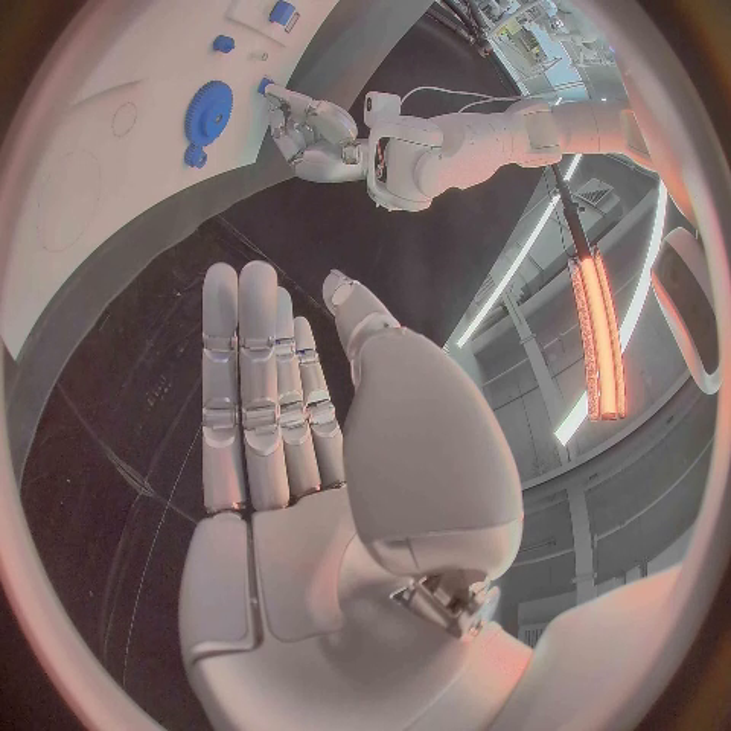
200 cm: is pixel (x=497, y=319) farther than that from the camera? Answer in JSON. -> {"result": true}
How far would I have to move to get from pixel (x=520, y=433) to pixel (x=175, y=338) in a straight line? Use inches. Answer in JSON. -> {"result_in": 126.5}
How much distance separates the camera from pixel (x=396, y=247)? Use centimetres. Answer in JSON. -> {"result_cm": 104.6}
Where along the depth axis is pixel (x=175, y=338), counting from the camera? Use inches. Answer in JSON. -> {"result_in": 22.0}
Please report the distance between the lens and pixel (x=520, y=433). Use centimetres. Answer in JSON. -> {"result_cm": 209.8}
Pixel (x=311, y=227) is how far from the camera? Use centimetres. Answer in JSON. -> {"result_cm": 90.5}
